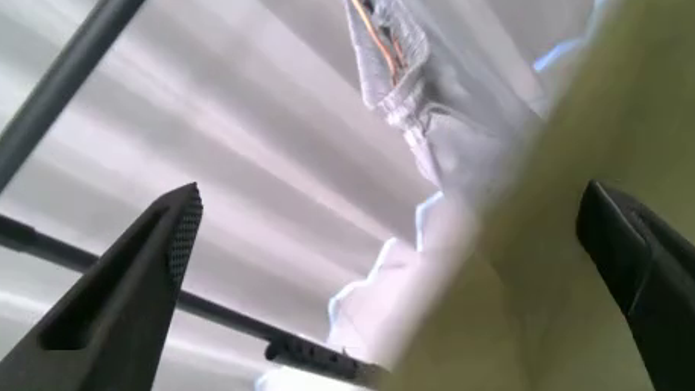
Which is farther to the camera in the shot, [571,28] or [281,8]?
[571,28]

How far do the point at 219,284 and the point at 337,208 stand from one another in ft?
1.228

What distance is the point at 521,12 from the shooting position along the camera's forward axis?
1330mm

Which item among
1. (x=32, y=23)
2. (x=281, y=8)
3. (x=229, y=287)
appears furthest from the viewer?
(x=229, y=287)

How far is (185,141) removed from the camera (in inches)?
42.40

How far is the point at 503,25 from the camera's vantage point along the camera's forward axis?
4.313ft

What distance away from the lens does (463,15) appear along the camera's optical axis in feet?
3.952

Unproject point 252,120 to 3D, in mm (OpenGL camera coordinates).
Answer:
(-217, 170, -1125)

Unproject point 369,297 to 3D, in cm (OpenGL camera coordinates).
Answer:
(6.7, -32.1, -152.7)

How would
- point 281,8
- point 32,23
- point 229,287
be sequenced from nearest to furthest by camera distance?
1. point 32,23
2. point 281,8
3. point 229,287

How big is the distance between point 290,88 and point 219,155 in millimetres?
223

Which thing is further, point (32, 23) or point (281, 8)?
point (281, 8)

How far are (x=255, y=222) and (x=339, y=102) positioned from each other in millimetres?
369

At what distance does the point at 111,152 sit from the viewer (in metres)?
1.013

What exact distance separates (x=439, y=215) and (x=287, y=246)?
472 mm

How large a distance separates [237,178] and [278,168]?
0.104 metres

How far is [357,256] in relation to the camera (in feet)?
4.900

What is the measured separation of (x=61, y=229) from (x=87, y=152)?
0.178m

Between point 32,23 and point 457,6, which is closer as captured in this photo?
point 32,23

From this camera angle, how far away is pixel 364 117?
1257 millimetres

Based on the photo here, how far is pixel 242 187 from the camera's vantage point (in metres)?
1.192

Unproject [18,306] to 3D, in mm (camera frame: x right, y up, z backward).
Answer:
(-704, -239, -1036)

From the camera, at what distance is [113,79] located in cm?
95.2
